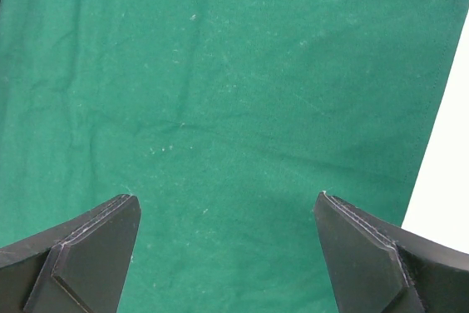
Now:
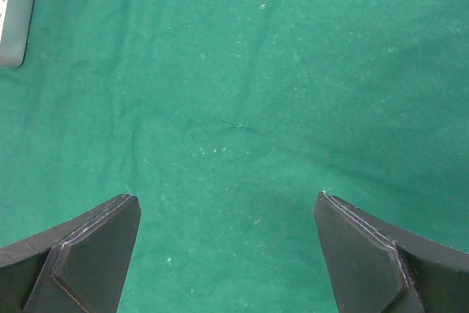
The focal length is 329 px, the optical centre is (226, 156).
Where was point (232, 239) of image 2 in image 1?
[185, 230]
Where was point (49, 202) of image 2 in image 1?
[18, 216]
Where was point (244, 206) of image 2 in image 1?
[192, 197]
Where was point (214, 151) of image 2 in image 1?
[163, 149]
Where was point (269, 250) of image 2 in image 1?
[218, 236]
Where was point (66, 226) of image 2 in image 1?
on the gripper
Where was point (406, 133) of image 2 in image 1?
[324, 115]
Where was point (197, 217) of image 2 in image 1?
[153, 213]
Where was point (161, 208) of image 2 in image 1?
hidden
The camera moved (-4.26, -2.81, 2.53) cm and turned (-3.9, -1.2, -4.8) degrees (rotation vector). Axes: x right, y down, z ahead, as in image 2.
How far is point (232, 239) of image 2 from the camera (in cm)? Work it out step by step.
Match in image 1: (185, 230)
Lens distortion: small
With the camera's turn undone = (185, 230) rotated by (3.9, 1.2, 4.8) degrees = (187, 203)
Parallax in x = 187 - 232 = -45 px
Pixels from centre = 187 - 226 = -39 px
Depth = (focal length * move right - pixels from centre * move ahead) / parallax = (329 * (-4.26) - (-39) * 2.53) / (-45) = (-1401.54 - (-98.67)) / (-45) = -1302.87 / (-45) = 29.0 cm
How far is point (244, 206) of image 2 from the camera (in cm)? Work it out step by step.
Match in image 1: (192, 197)
Lens distortion: small
With the camera's turn undone = (192, 197) rotated by (3.9, 1.2, 4.8) degrees = (197, 172)
Parallax in x = 197 - 244 = -47 px
Pixels from centre = 197 - 226 = -29 px
Depth = (focal length * move right - pixels from centre * move ahead) / parallax = (329 * (-4.26) - (-29) * 2.53) / (-47) = (-1401.54 - (-73.37)) / (-47) = -1328.17 / (-47) = 28.3 cm
